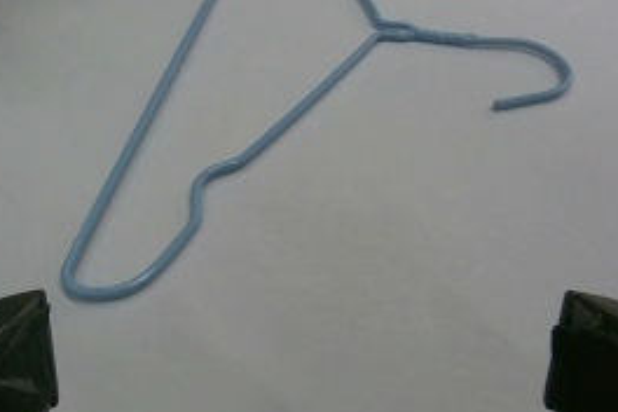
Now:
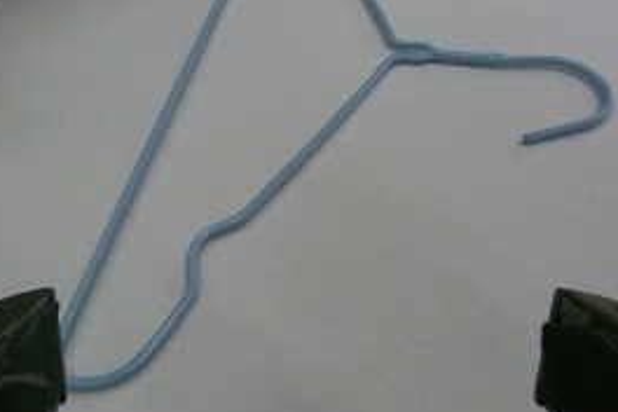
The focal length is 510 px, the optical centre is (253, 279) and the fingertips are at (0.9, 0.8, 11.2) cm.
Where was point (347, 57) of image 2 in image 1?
[336, 33]
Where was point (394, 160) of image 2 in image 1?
[378, 119]
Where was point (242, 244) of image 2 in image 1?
[241, 183]
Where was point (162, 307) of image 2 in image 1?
[167, 233]
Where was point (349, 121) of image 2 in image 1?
[337, 86]
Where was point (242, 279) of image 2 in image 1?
[241, 212]
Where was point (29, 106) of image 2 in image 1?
[39, 62]
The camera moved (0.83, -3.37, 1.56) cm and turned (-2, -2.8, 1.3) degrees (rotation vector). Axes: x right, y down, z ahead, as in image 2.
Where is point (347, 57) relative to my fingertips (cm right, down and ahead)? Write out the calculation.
In image 1: (336, 33)
Lens distortion: small
With the camera's turn undone = (336, 33) rotated by (2, 2.8, -1.3) degrees = (358, 6)
Parallax in y = 6 - 57 = -51 px
Pixels from centre = 6 - 279 = -273 px
Depth = (focal length · move down - pixels from centre · move ahead) / parallax = (510 · (-3.37) - (-273) · 1.56) / (-51) = (-1718.7 - (-425.88)) / (-51) = -1292.82 / (-51) = 25.3 cm
Right of the camera = (x - centre x) · depth / focal length = (347 - 253) · 25.3 / 510 = 4.7 cm
Down from the camera = (y - centre y) · depth / focal length = (57 - 279) · 25.3 / 510 = -11.0 cm
Offset = (right, down, depth) - fingertips = (4.7, -11.0, 25.3) - (0.9, 0.8, 11.2) = (3.8, -11.8, 14.1) cm
If I closed now, would that point be between the fingertips? no
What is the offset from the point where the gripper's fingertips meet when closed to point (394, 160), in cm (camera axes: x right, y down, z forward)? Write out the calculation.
In image 1: (378, 119)
Lens distortion: small
With the camera's turn undone = (378, 119) rotated by (2, 2.8, -1.3) degrees = (402, 94)
Parallax in y = 94 - 160 = -66 px
Pixels from centre = 94 - 279 = -185 px
Depth = (focal length · move down - pixels from centre · move ahead) / parallax = (510 · (-3.37) - (-185) · 1.56) / (-66) = (-1718.7 - (-288.6)) / (-66) = -1430.1 / (-66) = 21.7 cm
Right of the camera = (x - centre x) · depth / focal length = (394 - 253) · 21.7 / 510 = 6.0 cm
Down from the camera = (y - centre y) · depth / focal length = (160 - 279) · 21.7 / 510 = -5.1 cm
Offset = (right, down, depth) - fingertips = (6.0, -5.1, 21.7) - (0.9, 0.8, 11.2) = (5.1, -5.9, 10.5) cm
If I closed now, would that point be between the fingertips? no
